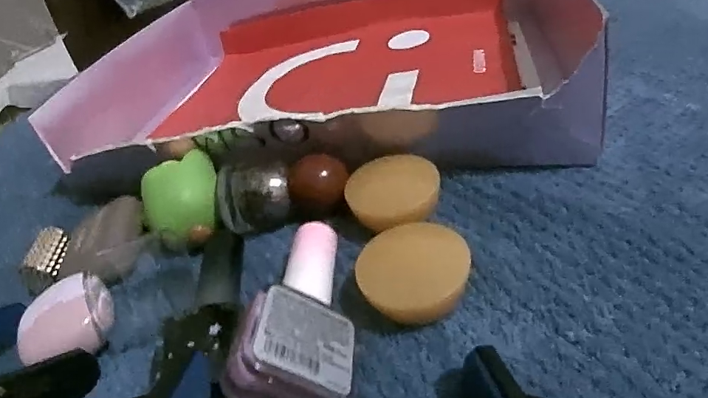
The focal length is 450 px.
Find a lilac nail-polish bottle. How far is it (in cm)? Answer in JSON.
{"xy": [289, 365], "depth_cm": 11.2}
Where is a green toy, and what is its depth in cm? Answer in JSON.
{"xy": [175, 188], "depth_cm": 19.2}
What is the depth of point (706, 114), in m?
0.180
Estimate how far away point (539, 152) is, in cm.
17.6
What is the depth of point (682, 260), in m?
0.128
